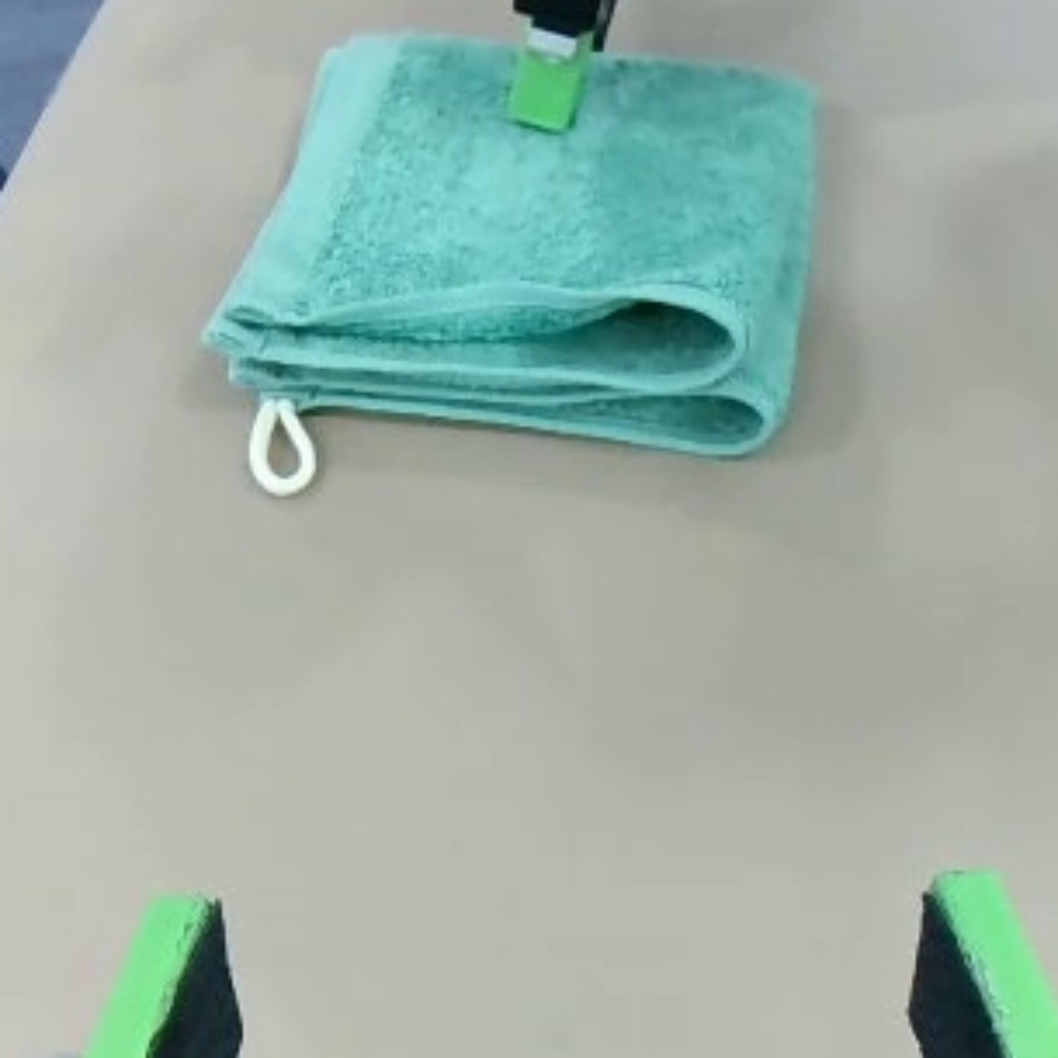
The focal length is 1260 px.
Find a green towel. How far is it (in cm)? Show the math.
Location: (456, 265)
Edges: (276, 210), (807, 270)
Apparent size = sqrt((807 - 276)**2 + (270 - 210)**2) = 534 px
Real size ~ 17.4 cm
Distance from the camera = focal length * real size / apparent size = 1260 * 17.4 / 534 = 41.1 cm
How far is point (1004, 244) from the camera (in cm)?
42.5
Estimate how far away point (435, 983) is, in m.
0.279
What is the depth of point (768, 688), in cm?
32.4
